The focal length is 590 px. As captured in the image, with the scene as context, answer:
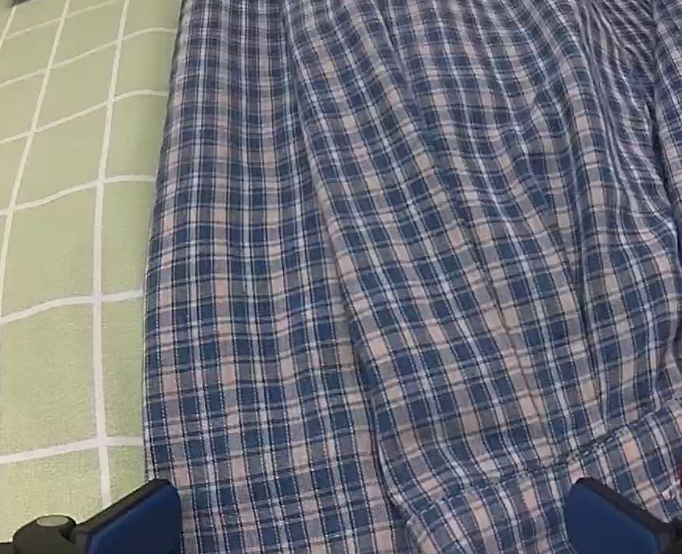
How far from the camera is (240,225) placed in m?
0.164

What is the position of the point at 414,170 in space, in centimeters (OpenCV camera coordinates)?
(2.1, -3.1, 16.6)

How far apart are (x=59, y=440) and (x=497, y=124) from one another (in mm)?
158

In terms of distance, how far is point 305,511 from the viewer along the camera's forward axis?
0.125 metres

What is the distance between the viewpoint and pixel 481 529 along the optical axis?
12.0cm

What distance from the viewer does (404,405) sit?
0.134m

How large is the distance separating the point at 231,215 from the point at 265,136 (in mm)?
33

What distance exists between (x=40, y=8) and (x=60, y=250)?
17.5 centimetres

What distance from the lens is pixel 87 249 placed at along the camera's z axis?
0.170 m

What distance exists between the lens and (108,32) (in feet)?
0.770

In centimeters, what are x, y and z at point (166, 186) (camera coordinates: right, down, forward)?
(-5.2, -2.7, 16.8)

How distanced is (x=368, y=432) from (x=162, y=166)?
0.102 m

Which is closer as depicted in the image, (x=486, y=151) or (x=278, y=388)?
(x=278, y=388)

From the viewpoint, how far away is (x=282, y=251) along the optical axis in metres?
0.160

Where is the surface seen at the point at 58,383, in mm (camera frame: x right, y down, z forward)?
(-78, 27, 146)

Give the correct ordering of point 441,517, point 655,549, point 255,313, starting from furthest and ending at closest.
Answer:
point 255,313 > point 441,517 > point 655,549

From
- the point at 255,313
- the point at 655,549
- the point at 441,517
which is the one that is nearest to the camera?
the point at 655,549

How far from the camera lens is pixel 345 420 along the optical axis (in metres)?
0.136

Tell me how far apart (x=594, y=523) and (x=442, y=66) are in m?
0.147

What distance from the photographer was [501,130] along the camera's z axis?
177 millimetres

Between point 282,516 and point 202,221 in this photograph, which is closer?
point 282,516

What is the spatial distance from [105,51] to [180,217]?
0.386ft

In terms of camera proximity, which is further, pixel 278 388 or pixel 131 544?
pixel 278 388
